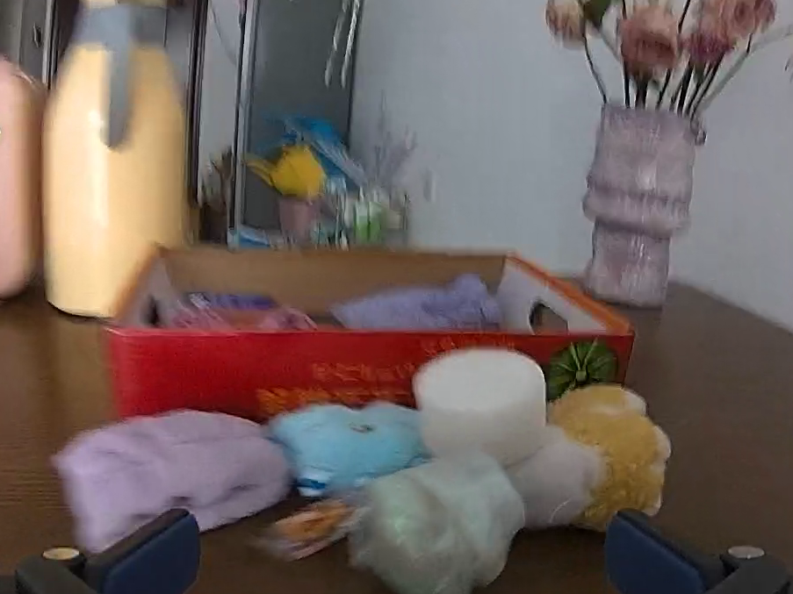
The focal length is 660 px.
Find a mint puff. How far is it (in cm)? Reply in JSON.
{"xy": [441, 526], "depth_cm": 23.5}
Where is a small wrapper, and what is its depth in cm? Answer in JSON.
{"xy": [307, 526], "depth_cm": 28.8}
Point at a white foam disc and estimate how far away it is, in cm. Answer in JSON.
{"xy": [479, 400], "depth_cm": 28.8}
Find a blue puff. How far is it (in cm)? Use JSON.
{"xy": [344, 438], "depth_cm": 31.9}
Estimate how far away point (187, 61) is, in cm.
424.0
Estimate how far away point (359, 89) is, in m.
2.955
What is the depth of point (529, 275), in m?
0.571
